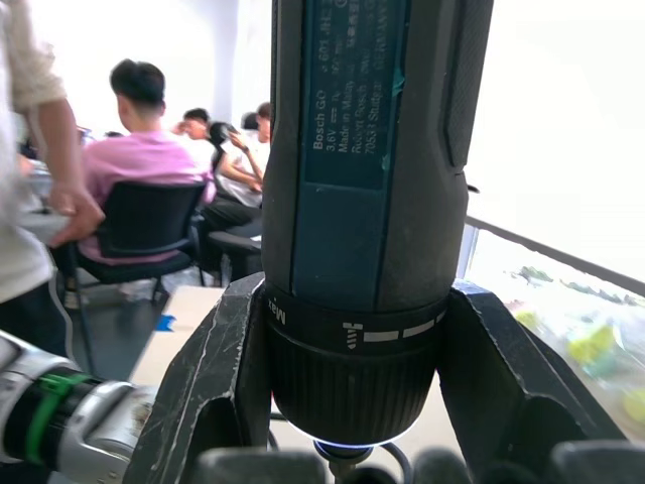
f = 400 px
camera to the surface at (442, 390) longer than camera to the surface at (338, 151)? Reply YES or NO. YES.
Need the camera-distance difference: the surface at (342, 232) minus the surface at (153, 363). Just about -0.377m.
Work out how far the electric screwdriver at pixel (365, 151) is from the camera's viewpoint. Maybe 0.061m.
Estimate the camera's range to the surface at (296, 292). 0.070m or so.
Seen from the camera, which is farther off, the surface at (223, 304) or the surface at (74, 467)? The surface at (74, 467), by depth.
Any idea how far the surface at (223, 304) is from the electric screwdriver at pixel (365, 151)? Around 0.040m.
